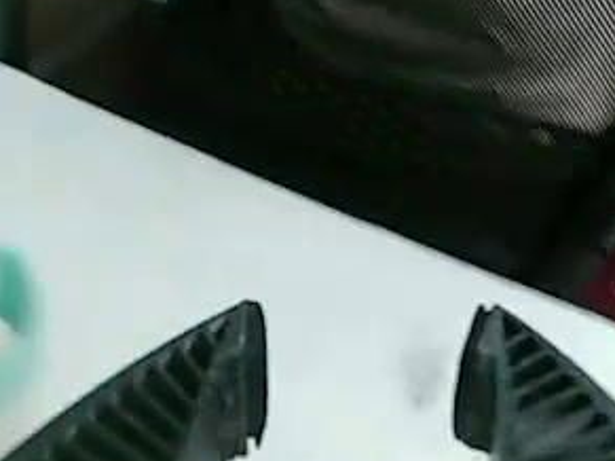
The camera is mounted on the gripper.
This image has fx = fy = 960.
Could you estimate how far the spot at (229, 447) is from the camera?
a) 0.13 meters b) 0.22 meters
a)
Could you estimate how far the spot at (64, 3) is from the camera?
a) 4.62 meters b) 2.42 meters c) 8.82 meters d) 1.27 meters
d)
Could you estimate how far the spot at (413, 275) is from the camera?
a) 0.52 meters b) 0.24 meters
a)
